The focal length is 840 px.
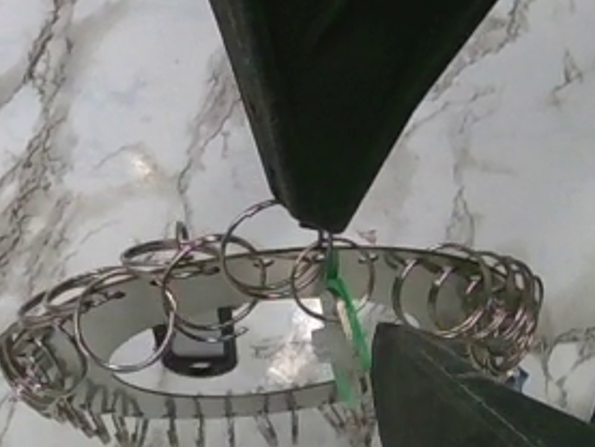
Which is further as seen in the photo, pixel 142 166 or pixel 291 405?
pixel 142 166

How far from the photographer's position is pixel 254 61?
14.8 centimetres

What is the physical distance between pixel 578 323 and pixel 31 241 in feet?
0.78

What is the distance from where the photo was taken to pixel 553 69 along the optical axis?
0.43 meters

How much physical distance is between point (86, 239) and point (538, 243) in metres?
0.20

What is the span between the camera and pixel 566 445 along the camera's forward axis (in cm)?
9.6

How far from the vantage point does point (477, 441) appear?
4.14 inches

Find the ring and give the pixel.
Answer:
[181,394]

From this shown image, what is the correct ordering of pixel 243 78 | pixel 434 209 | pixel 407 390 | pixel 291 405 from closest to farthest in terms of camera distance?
pixel 407 390 < pixel 243 78 < pixel 291 405 < pixel 434 209

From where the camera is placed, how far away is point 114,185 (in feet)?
1.29

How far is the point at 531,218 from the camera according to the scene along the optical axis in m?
0.39

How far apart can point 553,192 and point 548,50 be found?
0.08 meters

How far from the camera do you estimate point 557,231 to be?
1.256ft

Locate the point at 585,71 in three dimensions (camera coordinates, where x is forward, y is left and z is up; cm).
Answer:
(42.6, -13.5, 7.2)

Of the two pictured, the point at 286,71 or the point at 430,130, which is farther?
the point at 430,130

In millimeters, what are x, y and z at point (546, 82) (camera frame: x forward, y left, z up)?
(423, -117, 67)

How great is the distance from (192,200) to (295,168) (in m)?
0.24

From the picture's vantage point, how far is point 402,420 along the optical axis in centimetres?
13.7
